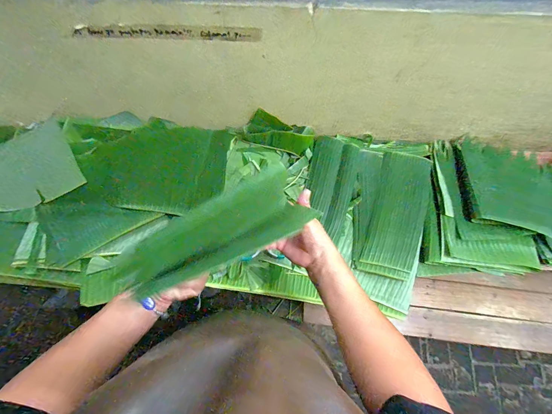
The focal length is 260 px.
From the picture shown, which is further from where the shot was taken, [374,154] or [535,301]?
[535,301]

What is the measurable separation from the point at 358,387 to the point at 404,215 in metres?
0.38

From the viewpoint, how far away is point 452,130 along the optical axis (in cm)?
63.1

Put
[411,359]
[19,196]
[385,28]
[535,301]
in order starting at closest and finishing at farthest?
[411,359]
[385,28]
[19,196]
[535,301]

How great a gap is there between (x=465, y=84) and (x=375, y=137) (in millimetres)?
204

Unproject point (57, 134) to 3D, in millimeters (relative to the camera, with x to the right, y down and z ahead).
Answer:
(-535, -179, 646)

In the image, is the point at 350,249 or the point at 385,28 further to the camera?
the point at 350,249

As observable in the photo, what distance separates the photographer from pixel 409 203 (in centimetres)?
60.2

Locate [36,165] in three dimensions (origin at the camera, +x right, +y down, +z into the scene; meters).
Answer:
(-0.559, -0.096, 0.615)

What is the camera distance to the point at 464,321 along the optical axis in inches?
32.43

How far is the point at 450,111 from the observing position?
1.910 feet

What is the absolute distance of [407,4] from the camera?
0.41 meters

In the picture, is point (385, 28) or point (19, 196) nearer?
point (385, 28)

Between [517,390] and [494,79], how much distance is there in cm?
137.7

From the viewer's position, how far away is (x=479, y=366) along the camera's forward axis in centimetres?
118.9

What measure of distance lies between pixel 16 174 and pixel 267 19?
65.1 cm

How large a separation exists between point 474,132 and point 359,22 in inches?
16.08

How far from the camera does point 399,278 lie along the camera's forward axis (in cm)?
55.6

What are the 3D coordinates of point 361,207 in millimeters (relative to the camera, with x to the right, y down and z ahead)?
(201, 2, 620)

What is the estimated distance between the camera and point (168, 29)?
446 mm

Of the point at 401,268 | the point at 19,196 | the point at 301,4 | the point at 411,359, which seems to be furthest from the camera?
the point at 19,196

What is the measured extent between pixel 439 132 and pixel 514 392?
1270 millimetres

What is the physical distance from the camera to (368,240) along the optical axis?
1.942 feet
